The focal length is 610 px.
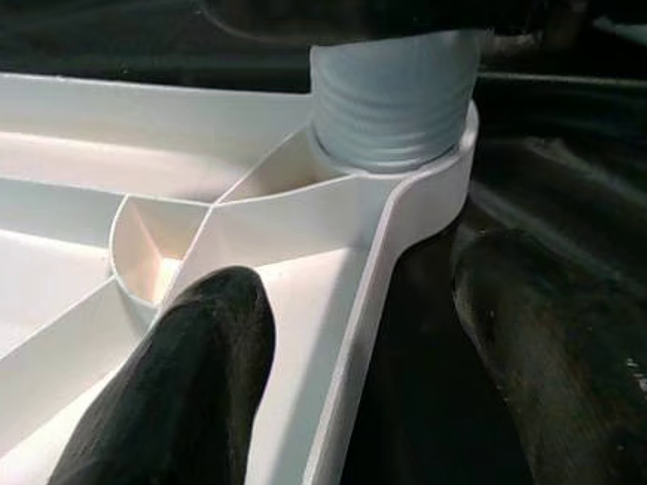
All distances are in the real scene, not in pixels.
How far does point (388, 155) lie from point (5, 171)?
0.501 feet

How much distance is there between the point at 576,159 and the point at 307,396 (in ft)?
0.422

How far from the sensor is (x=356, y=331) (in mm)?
146

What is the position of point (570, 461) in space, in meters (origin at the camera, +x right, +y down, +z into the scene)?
(0.028, 0.024, 0.069)

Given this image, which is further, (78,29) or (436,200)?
(78,29)

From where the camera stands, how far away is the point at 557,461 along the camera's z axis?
0.072m

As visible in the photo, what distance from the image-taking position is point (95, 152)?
0.227 metres

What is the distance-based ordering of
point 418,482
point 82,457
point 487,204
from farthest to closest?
point 487,204 → point 418,482 → point 82,457

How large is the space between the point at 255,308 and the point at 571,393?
4.7 cm

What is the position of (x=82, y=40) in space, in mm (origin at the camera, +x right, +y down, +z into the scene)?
(-116, -97, 279)

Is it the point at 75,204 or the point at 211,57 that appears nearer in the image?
the point at 75,204

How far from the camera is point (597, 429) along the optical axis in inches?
2.52

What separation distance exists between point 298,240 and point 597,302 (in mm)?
117

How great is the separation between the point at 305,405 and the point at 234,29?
9.6 centimetres

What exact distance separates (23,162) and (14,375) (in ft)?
0.341

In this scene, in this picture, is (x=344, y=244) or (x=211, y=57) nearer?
(x=344, y=244)

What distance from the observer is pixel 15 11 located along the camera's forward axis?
30.1 centimetres

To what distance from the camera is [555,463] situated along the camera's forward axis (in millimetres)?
72

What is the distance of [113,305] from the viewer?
0.558ft

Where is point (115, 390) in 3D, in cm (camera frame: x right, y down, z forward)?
(-2.4, 1.7, 6.9)

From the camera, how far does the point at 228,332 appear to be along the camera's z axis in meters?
0.082

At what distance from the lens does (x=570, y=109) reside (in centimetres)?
22.4

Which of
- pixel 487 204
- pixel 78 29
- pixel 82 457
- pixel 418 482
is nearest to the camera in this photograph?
pixel 82 457
